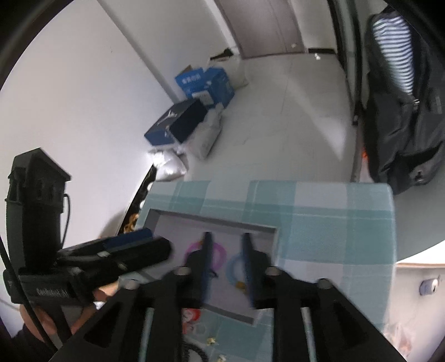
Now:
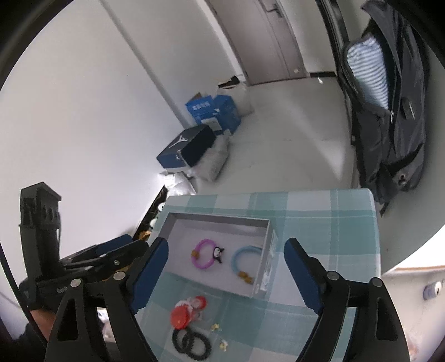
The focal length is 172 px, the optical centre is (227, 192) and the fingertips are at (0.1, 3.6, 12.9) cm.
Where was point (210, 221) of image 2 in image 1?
[199, 219]
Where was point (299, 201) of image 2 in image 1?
[308, 195]
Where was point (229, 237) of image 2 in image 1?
[224, 237]
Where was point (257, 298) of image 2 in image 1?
[259, 313]
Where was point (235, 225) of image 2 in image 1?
[231, 226]
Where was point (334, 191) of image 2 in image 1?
[350, 186]
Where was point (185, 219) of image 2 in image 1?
[169, 215]
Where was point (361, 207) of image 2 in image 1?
[379, 207]
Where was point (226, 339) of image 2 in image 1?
[224, 354]
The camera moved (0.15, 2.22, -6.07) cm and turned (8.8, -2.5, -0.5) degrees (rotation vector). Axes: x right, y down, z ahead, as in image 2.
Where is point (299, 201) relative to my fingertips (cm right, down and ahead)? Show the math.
Match in image 1: (308, 195)
Lens distortion: small
Corrected for the turn = (308, 195) rotated by (-8.8, 2.5, 0.5) degrees = (319, 223)
Parallax in y = 223 - 201 = 22 px
Pixels from centre = 223 - 192 = 31 px
Depth = (focal length × move down - pixels from centre × move ahead) / parallax = (172 × 2.22 - 31 × (-6.07)) / 22 = (381.84 - (-188.17)) / 22 = 570.01 / 22 = 25.9 cm
Right of the camera ≈ 11.6 cm
Down from the camera ≈ 1.4 cm
From the fingertips = (right, down, depth) - fingertips = (11.6, 1.4, 25.9) - (0.1, 3.6, 12.9) = (11.5, -2.2, 13.0) cm
Is that point where the fingertips would close? no
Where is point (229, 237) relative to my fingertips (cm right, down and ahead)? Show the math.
Match in image 1: (224, 237)
Lens distortion: small
Corrected for the turn = (224, 237) rotated by (-8.8, 2.5, 0.5) degrees = (231, 267)
Parallax in y = 267 - 237 = 30 px
Pixels from centre = 267 - 192 = 75 px
Depth = (focal length × move down - pixels from centre × move ahead) / parallax = (172 × 2.22 - 75 × (-6.07)) / 30 = (381.84 - (-455.25)) / 30 = 837.09 / 30 = 27.9 cm
Right of the camera = (x - centre x) × depth / focal length = (229 - 227) × 27.9 / 172 = 0.3 cm
Down from the camera = (y - centre y) × depth / focal length = (237 - 192) × 27.9 / 172 = 7.3 cm
From the fingertips = (right, down, depth) - fingertips = (0.3, 7.3, 27.9) - (0.1, 3.6, 12.9) = (0.2, 3.7, 15.0) cm
Is that point where the fingertips would close? no
